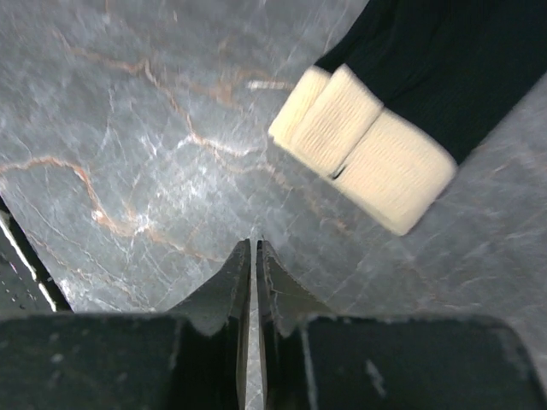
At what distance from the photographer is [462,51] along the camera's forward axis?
16.0 cm

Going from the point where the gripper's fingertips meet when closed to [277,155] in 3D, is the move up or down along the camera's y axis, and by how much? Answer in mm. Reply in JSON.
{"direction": "up", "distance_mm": 42}

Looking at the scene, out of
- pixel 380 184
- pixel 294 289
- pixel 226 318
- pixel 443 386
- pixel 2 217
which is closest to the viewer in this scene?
pixel 443 386

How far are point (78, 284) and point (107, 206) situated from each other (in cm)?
4.5

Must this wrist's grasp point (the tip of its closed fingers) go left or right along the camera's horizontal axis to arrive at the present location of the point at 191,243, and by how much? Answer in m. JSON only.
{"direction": "left", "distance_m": 0.034}

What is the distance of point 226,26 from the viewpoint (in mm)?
185

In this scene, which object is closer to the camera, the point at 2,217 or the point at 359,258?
the point at 359,258

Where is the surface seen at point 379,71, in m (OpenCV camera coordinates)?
(0.044, -0.056, 0.158)

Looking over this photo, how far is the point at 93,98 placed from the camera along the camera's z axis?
0.194 metres

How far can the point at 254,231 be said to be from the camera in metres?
0.182

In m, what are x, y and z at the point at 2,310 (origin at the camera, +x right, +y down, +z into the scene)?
(-0.152, 0.059, 0.199)

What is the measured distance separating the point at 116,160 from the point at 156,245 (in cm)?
5.0

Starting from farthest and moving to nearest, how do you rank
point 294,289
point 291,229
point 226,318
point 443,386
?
point 291,229
point 294,289
point 226,318
point 443,386

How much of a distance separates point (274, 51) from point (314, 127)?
5.1 centimetres

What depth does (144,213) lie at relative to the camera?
0.621ft

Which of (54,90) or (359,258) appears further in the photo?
(54,90)

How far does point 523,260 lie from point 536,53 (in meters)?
0.089

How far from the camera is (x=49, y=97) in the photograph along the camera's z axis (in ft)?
0.647

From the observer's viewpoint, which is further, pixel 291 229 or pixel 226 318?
pixel 291 229

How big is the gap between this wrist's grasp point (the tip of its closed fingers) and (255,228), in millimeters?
33

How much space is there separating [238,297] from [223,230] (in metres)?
0.097

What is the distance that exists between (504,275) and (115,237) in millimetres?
188

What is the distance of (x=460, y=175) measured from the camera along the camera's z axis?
0.557ft

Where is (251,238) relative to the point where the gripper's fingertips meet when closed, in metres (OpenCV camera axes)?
(-0.003, -0.001, 0.033)

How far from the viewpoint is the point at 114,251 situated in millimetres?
191

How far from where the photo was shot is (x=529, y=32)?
6.31 inches

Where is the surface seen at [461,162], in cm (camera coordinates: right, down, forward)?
(8.4, -1.9, 16.8)
